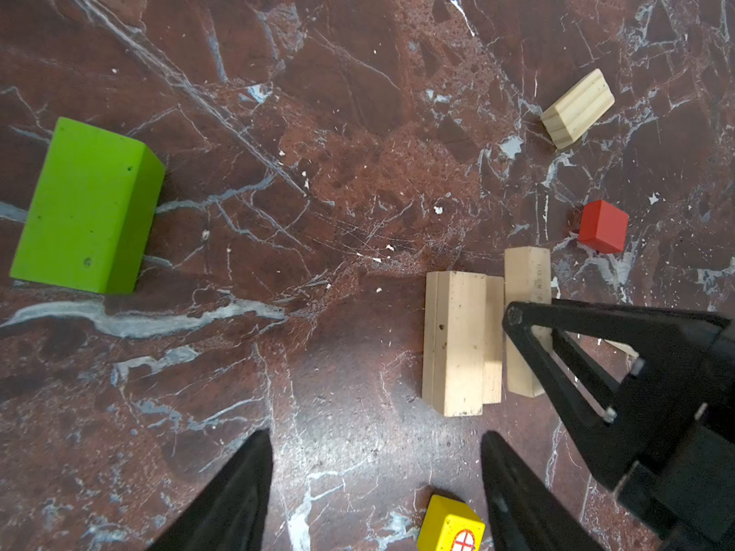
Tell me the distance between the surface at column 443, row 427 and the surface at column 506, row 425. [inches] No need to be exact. 2 inches
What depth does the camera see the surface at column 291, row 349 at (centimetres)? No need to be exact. 17 centimetres
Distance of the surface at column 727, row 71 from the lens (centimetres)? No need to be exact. 31 centimetres
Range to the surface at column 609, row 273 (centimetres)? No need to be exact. 25 centimetres
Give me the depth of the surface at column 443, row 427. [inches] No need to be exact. 8 inches
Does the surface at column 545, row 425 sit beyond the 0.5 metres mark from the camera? nope
